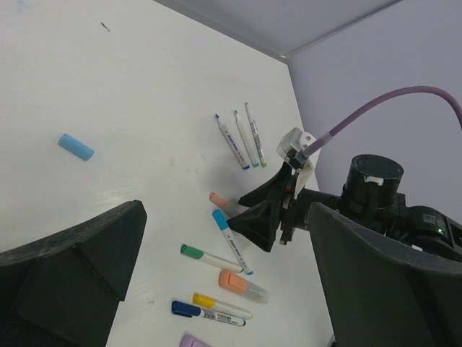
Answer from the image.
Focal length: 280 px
am i left of the green cap @ (188,251)
Nope.
Which way must you shift to be aligned with the light-blue pen cap @ (217,213): left or right? Answer in a sentence.
To line up with the light-blue pen cap @ (217,213), the gripper must shift left.
How much more must the gripper move forward for its fingers to be level with the yellow cap @ (199,299)? (in inches) Answer in a sentence.
The yellow cap @ (199,299) lies ahead of the gripper tips, along the gripper axis, by 0.8 inches.
How far to the side of the end effector does the yellow cap @ (199,299) lie? (in inches) Answer in a sentence.
Laterally, the yellow cap @ (199,299) lies away from the gripper tips by 1.5 inches left.
Sideways distance, fingertips to the dark blue cap @ (180,309)? (in inches) Answer in a sentence.
Centering the tool tip on the dark blue cap @ (180,309) calls for a sideways translation of 2.3 inches left.
